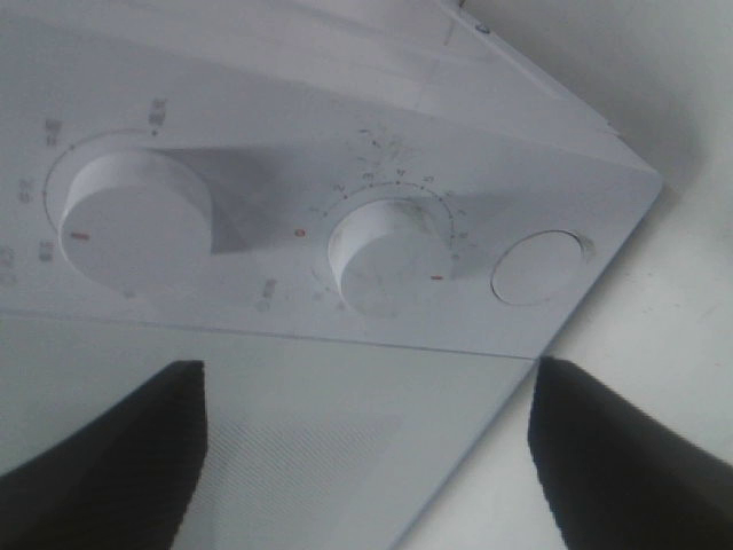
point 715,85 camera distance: 21 centimetres
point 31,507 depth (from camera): 7 centimetres
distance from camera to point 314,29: 20 centimetres
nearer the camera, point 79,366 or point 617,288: point 79,366
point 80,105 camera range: 14 centimetres
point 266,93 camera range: 15 centimetres
